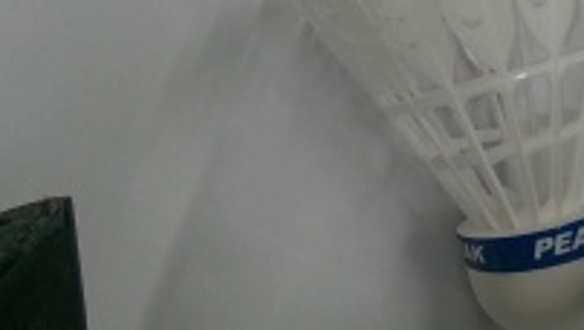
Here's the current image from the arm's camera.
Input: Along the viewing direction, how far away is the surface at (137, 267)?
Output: 12.8 cm
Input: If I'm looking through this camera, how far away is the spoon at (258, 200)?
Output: I can't spot any spoon.
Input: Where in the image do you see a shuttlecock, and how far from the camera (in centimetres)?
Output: (524, 108), 9.6 cm
